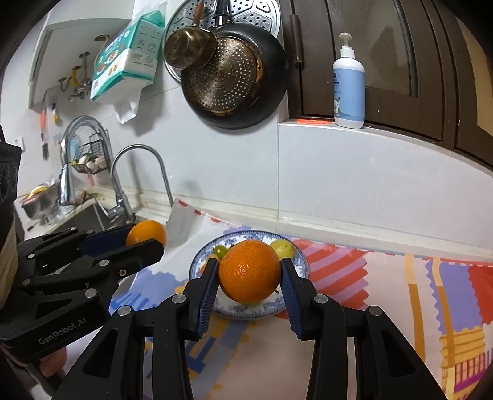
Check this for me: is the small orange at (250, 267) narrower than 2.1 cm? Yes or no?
no
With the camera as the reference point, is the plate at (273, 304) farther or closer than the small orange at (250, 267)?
farther
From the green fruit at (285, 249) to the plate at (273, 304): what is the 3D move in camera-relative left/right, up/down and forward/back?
left by 2.6 cm, down by 7.7 cm, back by 6.0 cm
